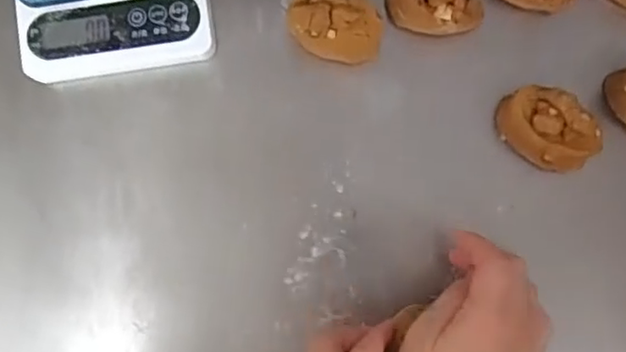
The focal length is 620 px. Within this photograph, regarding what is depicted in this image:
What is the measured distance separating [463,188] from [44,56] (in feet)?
1.024

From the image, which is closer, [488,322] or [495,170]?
[488,322]

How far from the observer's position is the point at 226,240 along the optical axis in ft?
1.462

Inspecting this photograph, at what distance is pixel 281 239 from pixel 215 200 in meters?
0.055

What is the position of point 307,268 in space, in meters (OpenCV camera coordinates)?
(-0.004, 0.066, 0.439)

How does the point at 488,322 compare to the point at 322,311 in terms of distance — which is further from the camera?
the point at 322,311

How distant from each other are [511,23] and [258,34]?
185 millimetres

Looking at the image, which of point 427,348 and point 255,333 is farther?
point 255,333

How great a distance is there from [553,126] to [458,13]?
0.099 meters

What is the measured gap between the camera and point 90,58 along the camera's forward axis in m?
0.434

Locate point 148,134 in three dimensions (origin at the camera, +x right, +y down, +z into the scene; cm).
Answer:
(-11.8, -3.0, 44.9)

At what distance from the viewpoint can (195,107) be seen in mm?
447

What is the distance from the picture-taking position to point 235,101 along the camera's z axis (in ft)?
1.460

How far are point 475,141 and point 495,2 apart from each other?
0.335 feet

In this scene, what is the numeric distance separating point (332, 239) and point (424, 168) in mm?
84

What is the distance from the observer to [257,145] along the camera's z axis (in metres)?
0.444

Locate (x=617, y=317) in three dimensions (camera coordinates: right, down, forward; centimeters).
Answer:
(22.4, 10.4, 44.8)

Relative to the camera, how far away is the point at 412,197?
445 mm

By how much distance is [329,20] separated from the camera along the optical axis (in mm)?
410

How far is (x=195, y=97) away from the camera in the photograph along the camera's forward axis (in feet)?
1.467

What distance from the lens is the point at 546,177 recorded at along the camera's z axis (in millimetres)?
443
